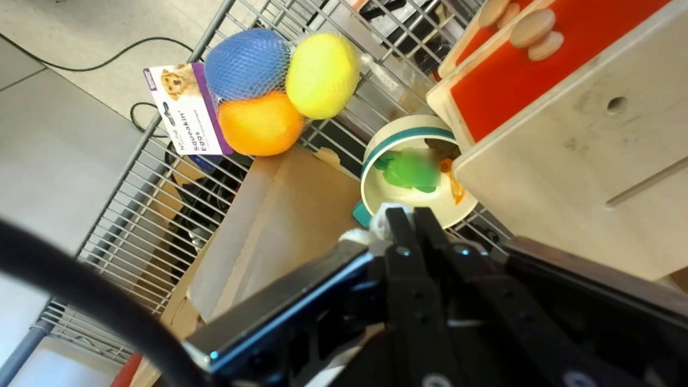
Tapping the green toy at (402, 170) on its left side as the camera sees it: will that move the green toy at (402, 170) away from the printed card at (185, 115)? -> yes
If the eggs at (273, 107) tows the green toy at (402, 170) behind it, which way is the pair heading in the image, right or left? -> left
